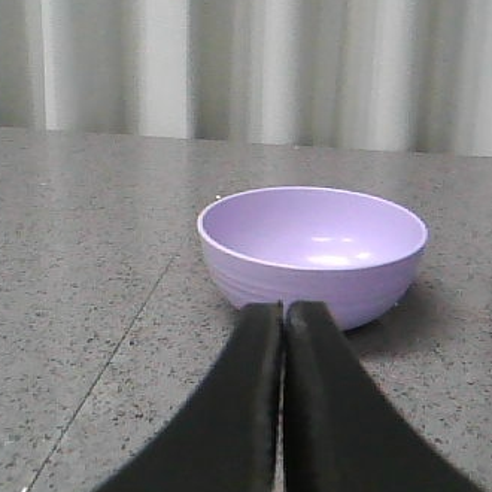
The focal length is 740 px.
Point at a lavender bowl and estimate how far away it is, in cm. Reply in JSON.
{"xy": [342, 248], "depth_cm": 47.9}
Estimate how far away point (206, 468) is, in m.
0.071
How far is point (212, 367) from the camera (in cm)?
9.4
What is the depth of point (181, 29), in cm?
81.7
